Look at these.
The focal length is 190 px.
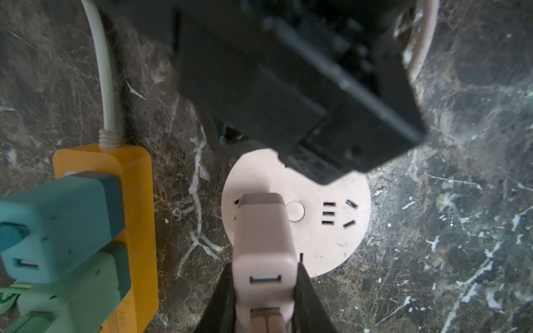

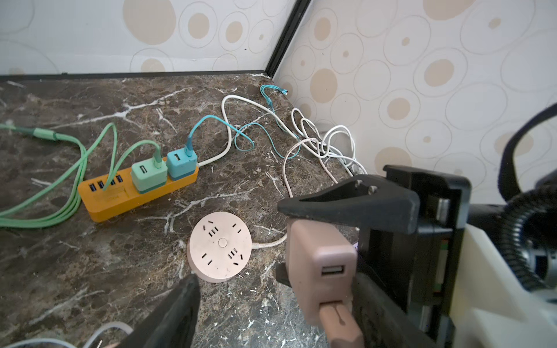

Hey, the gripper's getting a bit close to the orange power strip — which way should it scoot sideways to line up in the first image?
Left
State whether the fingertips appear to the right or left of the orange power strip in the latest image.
Right
